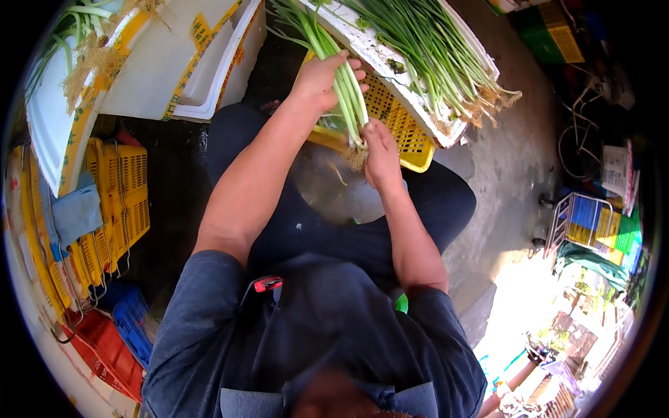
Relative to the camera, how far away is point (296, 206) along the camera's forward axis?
42.0 cm

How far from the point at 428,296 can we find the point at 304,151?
2.259 feet

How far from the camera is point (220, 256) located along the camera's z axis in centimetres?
23.6

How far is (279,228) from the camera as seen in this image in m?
0.386

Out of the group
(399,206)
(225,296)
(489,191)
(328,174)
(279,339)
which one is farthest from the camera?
(489,191)

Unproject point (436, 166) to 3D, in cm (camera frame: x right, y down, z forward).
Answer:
(32.9, -10.8, 59.6)

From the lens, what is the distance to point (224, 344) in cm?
15.4

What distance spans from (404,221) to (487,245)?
4.349 ft

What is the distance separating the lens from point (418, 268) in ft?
1.200

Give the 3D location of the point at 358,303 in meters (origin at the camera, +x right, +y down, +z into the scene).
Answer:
(0.039, 0.140, 0.266)

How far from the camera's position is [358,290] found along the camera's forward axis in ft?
1.005

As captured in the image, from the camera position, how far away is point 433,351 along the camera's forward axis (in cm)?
18.4

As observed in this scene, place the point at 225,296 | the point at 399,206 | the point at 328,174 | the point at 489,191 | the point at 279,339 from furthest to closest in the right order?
the point at 489,191
the point at 328,174
the point at 399,206
the point at 225,296
the point at 279,339

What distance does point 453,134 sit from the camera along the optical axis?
0.502 metres

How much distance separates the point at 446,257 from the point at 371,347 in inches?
45.29

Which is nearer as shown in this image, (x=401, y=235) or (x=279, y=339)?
(x=279, y=339)

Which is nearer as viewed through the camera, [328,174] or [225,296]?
[225,296]

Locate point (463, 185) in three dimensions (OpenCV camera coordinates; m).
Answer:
(0.367, -0.042, 0.505)

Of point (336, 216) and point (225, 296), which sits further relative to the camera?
point (336, 216)

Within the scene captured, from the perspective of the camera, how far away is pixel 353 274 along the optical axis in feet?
1.156

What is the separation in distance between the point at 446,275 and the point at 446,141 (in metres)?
0.348

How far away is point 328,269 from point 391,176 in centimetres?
19.2

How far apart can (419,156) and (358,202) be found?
15.57 inches
